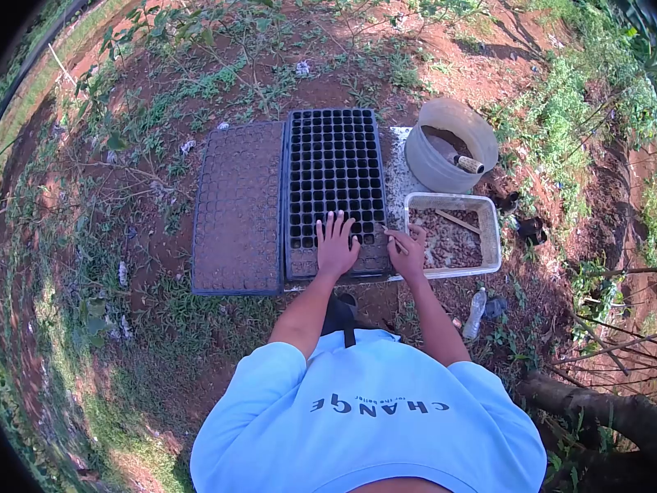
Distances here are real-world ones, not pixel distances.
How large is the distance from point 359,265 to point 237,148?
50.9cm

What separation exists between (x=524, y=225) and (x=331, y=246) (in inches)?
57.50

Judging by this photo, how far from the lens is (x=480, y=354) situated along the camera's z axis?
1.21m

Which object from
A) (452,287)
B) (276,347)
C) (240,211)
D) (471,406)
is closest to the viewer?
(471,406)

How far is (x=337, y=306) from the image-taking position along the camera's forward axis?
1194mm

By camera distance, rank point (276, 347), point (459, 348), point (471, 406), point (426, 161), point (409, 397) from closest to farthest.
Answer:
point (471, 406) → point (409, 397) → point (276, 347) → point (459, 348) → point (426, 161)

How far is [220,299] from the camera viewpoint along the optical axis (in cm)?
138.5

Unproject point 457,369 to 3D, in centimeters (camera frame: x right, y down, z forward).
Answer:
(19.7, 19.2, 32.0)

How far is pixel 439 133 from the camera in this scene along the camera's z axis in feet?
2.31

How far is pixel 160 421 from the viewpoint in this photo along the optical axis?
4.282 feet

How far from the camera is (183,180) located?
153.1cm

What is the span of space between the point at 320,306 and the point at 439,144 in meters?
0.60

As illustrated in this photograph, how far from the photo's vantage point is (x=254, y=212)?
0.66m

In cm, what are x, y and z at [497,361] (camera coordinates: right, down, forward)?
(102.9, 71.5, 117.8)

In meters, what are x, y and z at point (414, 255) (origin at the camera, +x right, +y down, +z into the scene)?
(0.195, 0.019, 0.550)

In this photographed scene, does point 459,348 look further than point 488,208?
No

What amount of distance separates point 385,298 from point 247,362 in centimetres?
113.8

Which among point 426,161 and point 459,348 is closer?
point 459,348

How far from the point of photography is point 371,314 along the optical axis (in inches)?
54.54

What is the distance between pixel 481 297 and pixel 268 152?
1.36 m

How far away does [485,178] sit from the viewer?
1.41 metres

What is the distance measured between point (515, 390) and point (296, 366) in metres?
1.49

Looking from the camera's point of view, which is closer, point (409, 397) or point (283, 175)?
point (409, 397)
